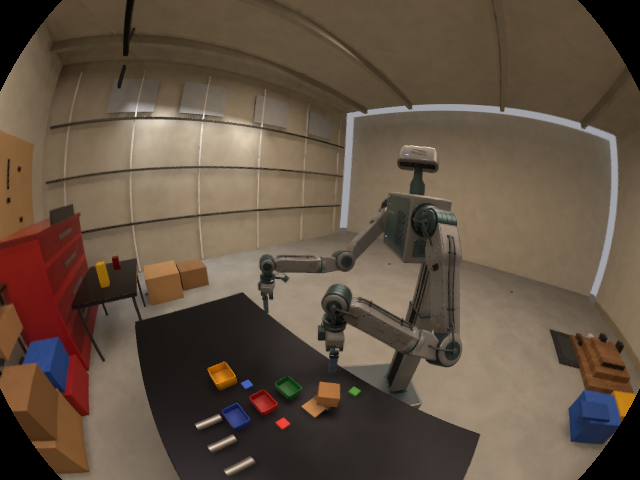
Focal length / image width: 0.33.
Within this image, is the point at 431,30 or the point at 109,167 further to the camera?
the point at 109,167

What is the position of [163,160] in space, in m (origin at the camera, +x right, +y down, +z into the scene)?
(-2.742, -1.393, 2.836)

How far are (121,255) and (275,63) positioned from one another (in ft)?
14.80

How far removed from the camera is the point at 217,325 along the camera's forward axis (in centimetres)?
102.9

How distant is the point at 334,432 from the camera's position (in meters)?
0.51

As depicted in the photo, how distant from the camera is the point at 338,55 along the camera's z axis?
273.0cm

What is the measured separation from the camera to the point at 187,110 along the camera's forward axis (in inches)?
110.55

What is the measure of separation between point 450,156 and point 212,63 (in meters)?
5.92

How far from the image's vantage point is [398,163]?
2.647ft

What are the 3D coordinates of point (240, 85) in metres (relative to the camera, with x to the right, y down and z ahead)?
(-1.665, -3.237, 3.412)

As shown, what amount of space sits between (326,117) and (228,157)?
3080 mm

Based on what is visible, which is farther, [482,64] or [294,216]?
[294,216]

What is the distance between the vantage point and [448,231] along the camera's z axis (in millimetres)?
585

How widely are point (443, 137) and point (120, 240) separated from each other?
24.878 feet

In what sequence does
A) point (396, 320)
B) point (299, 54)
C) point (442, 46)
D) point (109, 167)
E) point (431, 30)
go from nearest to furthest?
1. point (396, 320)
2. point (431, 30)
3. point (442, 46)
4. point (109, 167)
5. point (299, 54)

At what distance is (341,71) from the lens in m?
3.32

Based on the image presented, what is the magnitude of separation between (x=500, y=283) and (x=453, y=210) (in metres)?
2.29

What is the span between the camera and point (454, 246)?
1.835 feet

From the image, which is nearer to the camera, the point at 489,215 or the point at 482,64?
the point at 482,64

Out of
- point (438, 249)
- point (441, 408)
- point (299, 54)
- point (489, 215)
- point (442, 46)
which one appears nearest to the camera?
point (438, 249)

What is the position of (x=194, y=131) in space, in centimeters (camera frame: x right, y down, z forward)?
(-232.1, -200.6, 309.7)

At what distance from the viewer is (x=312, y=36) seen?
2.20 meters

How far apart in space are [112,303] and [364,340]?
11.073 feet
